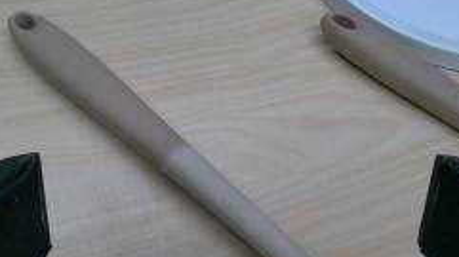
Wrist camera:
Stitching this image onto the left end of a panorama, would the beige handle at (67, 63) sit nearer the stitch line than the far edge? no
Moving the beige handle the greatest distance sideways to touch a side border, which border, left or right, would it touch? right
